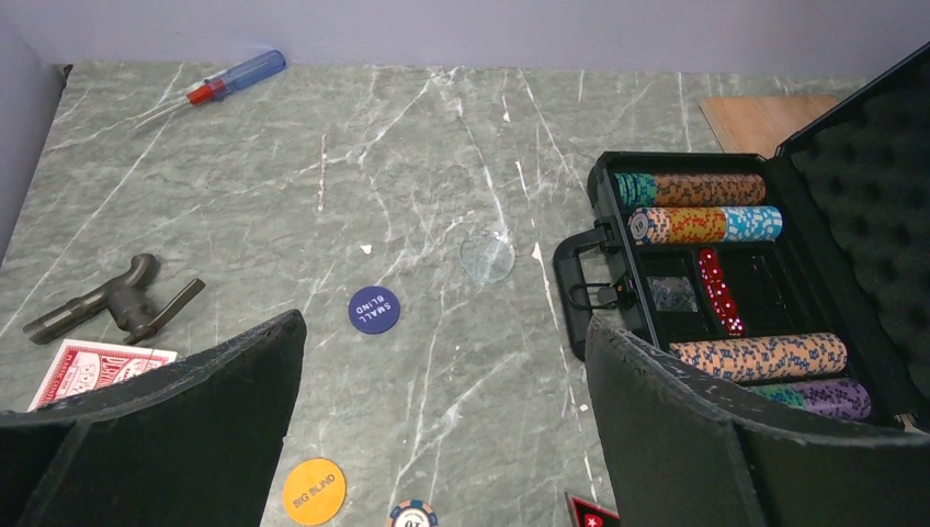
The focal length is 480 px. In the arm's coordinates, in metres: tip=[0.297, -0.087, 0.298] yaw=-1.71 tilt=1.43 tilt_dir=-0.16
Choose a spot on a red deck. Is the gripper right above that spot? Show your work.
Red deck: at (93, 371)
Spot straight below the gripper: (404, 461)
Error right in the image ≈ -0.255 m
Error up in the image ≈ 0.056 m
Image right, in the arm's axes = (cos(yaw), sin(yaw)) = (cos(-1.71), sin(-1.71)) = (-0.139, -0.990)
Image up, in the arm's axes = (-sin(yaw), cos(yaw)) = (0.990, -0.139)
Move = error right × image right + error up × image up = -0.255 × (-0.139, -0.990) + 0.056 × (0.990, -0.139) = (0.091, 0.245) m
Target = tip + move = (0.297, -0.087) + (0.091, 0.245) = (0.388, 0.158) m
Length of the move = √(0.091² + 0.245²) = 0.261 m
Lined up (within 0.02 m)? 0.261 ≥ 0.02, so no
